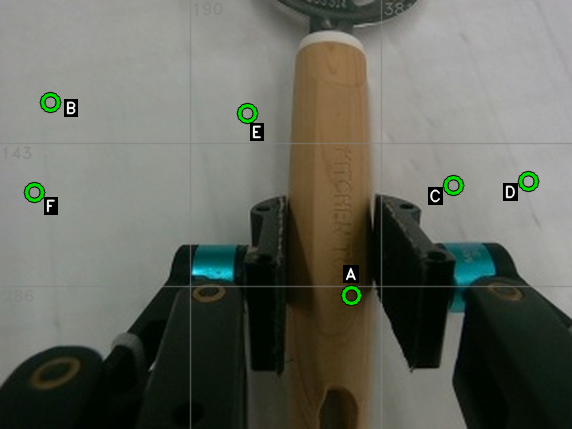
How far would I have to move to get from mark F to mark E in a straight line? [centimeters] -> Approx. 6.9cm.
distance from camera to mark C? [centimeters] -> Approx. 11.9cm.
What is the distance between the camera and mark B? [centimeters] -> Approx. 12.5cm.
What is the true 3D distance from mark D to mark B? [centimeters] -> Approx. 15.4cm.
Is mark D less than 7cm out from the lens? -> No.
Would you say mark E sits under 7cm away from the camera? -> No.
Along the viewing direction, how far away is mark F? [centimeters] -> Approx. 11.8cm.
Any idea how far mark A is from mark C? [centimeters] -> Approx. 5.8cm.
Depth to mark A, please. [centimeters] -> Approx. 8.4cm.
